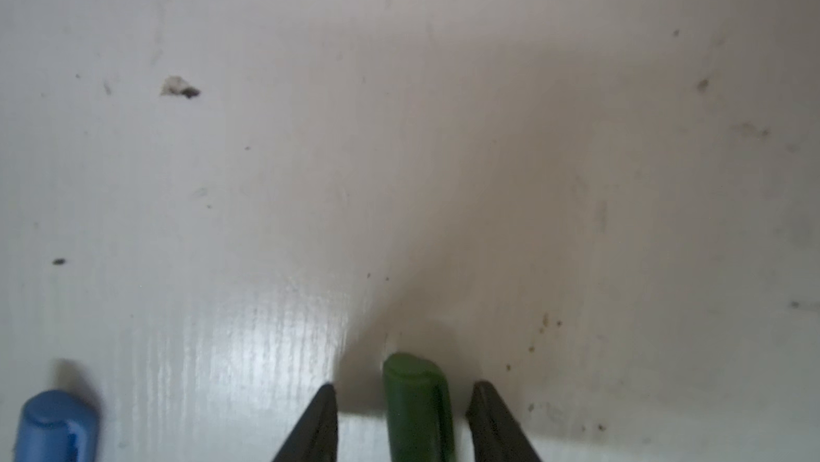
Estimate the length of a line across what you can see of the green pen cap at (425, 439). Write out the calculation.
True size: about 1.7 cm
Opposite edges: (389, 443), (453, 437)
Apparent size = sqrt((453 - 389)^2 + (443 - 437)^2) = 64 px
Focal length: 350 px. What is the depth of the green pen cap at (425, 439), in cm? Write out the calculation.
Distance = focal length * true size / apparent size = 350 * 1.7 / 64 = 9.3 cm
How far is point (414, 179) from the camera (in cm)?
8.8
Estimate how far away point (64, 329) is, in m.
0.099
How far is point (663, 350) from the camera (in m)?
0.092
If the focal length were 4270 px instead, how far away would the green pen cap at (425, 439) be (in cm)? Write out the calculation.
Distance = focal length * true size / apparent size = 4270 * 1.7 / 64 = 113.4 cm
